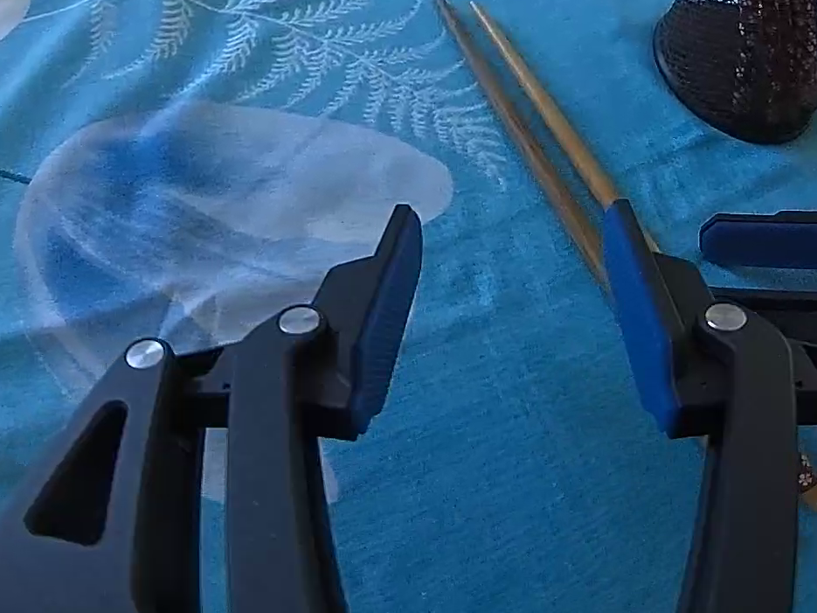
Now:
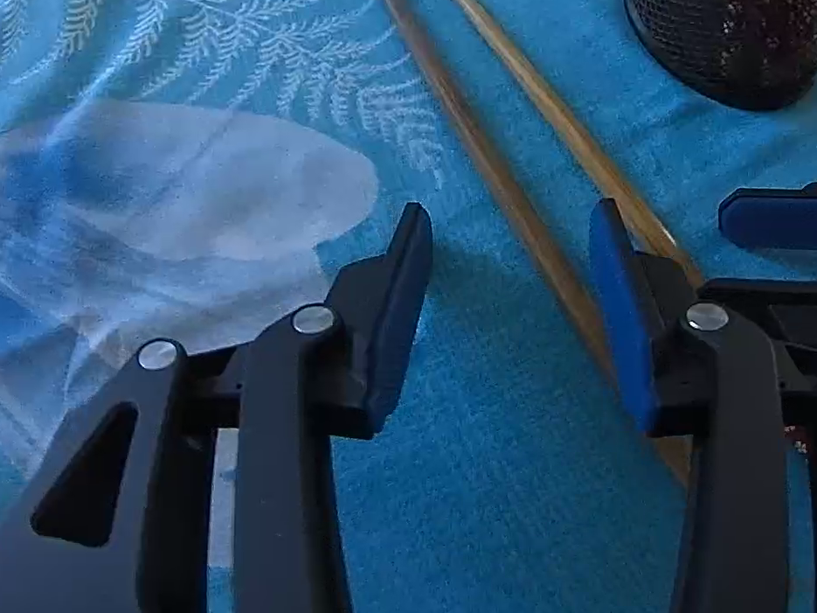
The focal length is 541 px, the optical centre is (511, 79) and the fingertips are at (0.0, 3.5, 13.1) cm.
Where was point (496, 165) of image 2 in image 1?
[552, 175]
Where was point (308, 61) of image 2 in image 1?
[390, 83]
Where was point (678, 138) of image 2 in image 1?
[696, 162]
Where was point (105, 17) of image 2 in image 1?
[197, 29]
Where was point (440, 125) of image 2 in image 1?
[504, 141]
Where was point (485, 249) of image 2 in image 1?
[539, 243]
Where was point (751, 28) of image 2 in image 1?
[759, 73]
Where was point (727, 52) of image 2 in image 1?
[738, 93]
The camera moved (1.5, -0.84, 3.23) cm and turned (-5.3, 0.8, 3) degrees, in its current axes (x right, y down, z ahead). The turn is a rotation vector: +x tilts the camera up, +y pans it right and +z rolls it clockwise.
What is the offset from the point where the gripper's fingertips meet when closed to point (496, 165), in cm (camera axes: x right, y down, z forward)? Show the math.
Same point in image 1: (552, 175)
Lens distortion: small
Without the rotation = (552, 175) rotated by (5.3, -0.8, -3) degrees = (548, 122)
Shift in x = 548 - 496 = 52 px
Pixels from centre = 548 - 511 = 37 px
Depth = (focal length * move right - pixels from centre * move ahead) / shift = (541 * 1.5 - 37 * 3.23) / 52 = (811.5 - 119.51) / 52 = 691.99 / 52 = 13.3 cm
Right of the camera = (x - centre x) * depth / focal length = (496 - 511) * 13.3 / 541 = -0.4 cm
Down from the camera = (y - centre y) * depth / focal length = (165 - 79) * 13.3 / 541 = 2.1 cm
From the fingertips = (right, down, depth) - fingertips = (-0.4, 2.1, 13.3) - (0.0, 3.5, 13.1) = (-0.4, -1.4, 0.2) cm
Between the fingers? maybe
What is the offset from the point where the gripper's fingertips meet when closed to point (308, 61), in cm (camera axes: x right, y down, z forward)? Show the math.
Same point in image 1: (390, 83)
Lens distortion: too large to triangulate
Depth by eye ~ 15.2 cm
Right of the camera ~ -6.0 cm
Down from the camera ~ -0.5 cm
From the fingertips = (right, down, depth) - fingertips = (-6.0, -0.5, 15.2) - (0.0, 3.5, 13.1) = (-6.0, -4.0, 2.1) cm
Between the fingers? no
